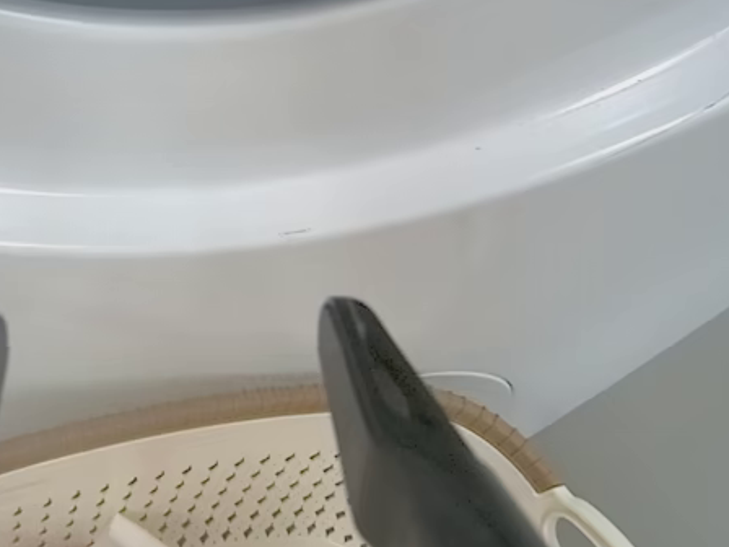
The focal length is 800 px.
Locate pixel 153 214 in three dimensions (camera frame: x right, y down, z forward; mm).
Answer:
(-62, -17, 231)

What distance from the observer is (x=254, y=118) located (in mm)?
222

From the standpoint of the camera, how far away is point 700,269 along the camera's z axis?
35.4cm

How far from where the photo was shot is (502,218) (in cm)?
27.7

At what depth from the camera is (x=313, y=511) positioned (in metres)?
0.402

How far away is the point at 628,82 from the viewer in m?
0.233

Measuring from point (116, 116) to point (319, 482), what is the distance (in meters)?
0.231

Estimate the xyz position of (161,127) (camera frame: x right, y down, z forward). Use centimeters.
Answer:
(-5.6, -4.0, 21.7)

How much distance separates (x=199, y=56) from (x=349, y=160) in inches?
2.29

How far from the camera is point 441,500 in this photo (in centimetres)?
7.4

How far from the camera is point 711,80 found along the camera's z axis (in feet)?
0.766

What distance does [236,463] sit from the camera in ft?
1.181

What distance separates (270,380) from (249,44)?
0.183 meters

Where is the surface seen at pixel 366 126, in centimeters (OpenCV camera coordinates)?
(0.0, -4.2, 23.3)

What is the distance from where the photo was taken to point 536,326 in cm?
37.0
